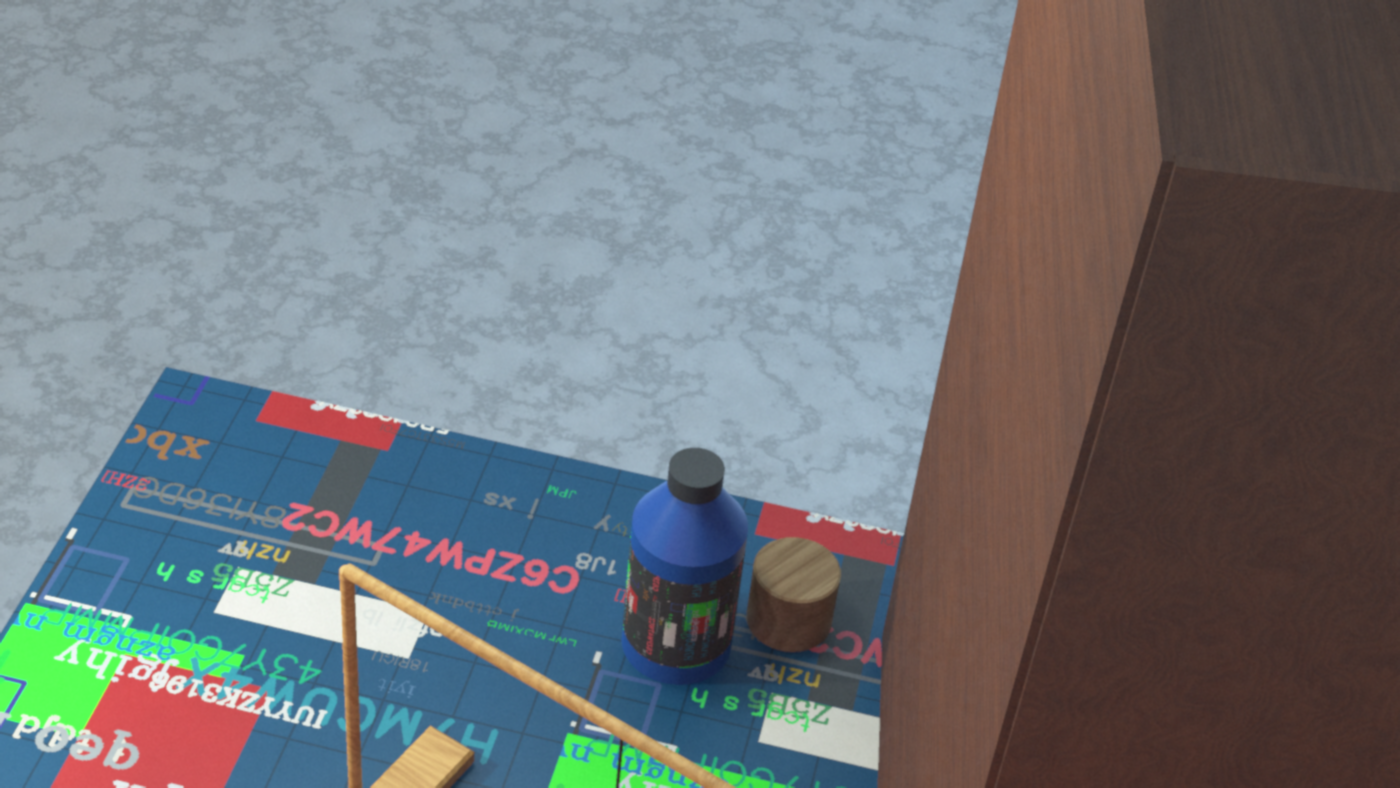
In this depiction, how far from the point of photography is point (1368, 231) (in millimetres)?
616

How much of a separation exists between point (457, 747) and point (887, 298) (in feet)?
5.726

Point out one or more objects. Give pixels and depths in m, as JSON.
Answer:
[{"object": "cylinder", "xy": [793, 594], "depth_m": 1.245}]

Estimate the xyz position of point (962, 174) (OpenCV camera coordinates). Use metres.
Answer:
(0.366, -0.306, 3.072)

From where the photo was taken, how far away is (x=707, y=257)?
2.895 meters

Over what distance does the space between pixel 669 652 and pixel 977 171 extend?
1.948 metres

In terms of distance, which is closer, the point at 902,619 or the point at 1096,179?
the point at 1096,179

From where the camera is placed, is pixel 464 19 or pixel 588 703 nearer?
pixel 588 703

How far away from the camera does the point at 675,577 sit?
1188 millimetres

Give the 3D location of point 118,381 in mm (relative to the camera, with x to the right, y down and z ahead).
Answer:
(-695, -15, 2635)

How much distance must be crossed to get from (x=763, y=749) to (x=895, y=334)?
5.352ft

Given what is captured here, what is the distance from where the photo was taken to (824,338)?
9.177 ft

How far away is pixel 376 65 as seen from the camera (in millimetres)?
3144

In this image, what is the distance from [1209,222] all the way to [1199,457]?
0.092 metres

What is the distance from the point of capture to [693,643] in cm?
122.5

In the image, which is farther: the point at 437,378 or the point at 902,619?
the point at 437,378

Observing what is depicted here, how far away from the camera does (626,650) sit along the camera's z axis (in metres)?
1.257

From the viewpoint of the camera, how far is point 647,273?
2861 millimetres
